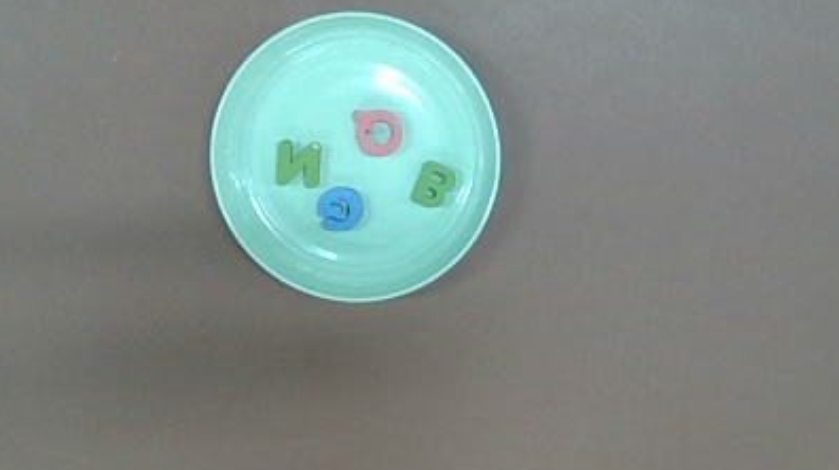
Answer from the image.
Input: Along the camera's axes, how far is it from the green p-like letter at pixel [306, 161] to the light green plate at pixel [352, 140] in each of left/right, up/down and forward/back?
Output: Right 33 mm, up 15 mm and back 0 mm.
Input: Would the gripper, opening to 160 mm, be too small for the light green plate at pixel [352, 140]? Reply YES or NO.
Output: YES.
